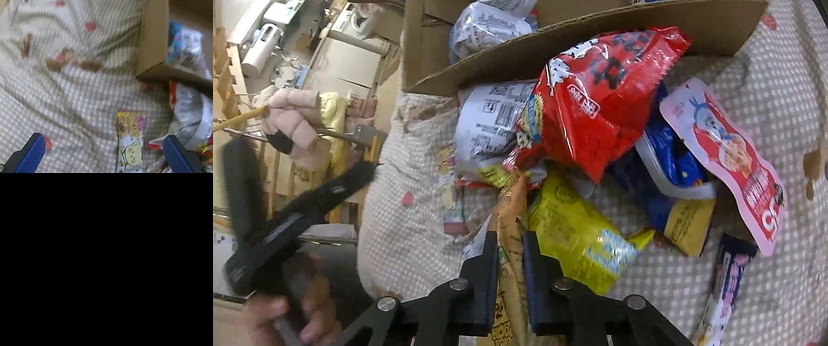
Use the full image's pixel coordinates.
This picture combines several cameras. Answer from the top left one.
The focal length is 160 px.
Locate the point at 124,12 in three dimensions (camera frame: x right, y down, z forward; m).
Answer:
(0.035, -0.138, 0.271)

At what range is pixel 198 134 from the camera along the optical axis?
0.497 feet

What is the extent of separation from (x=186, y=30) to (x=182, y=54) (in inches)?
1.56

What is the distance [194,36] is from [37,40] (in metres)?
0.234

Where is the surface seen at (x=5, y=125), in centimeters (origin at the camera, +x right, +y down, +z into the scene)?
(-12.1, 4.5, 15.5)

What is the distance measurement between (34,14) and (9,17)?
0.261 feet

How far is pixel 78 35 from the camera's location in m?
0.248

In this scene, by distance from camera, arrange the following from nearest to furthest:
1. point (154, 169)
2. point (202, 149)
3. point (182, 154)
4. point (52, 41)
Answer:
point (182, 154) < point (202, 149) < point (154, 169) < point (52, 41)

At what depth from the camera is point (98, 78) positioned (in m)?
0.207

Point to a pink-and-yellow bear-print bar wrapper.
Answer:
(131, 148)

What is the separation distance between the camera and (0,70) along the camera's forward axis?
20.4 cm

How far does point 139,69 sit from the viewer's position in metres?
0.219

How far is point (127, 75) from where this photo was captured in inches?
8.91

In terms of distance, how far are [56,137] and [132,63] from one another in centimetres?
15.3

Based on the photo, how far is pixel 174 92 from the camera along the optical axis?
183mm

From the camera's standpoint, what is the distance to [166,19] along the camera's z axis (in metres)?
0.152

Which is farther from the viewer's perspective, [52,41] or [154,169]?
[52,41]
